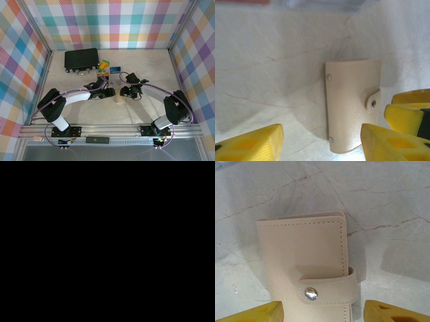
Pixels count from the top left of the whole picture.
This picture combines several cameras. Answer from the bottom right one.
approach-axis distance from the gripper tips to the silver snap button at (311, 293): 0.016 metres
